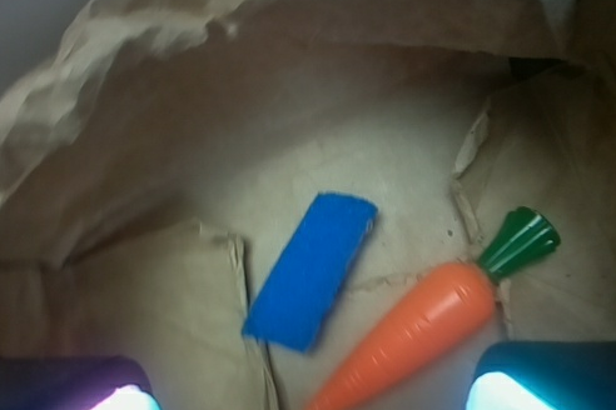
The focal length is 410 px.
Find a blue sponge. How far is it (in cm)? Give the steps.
Pixel: (294, 299)
Opposite edges: (273, 341), (347, 195)
Span in the image = sqrt((347 - 273)^2 + (341 - 195)^2) = 164 px
Actual span ≈ 6.8 cm
Depth = focal length * actual span / span in the image = 410 * 6.8 / 164 = 17.0 cm
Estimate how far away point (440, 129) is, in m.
0.18
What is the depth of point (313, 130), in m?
0.19
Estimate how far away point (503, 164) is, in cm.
17.1
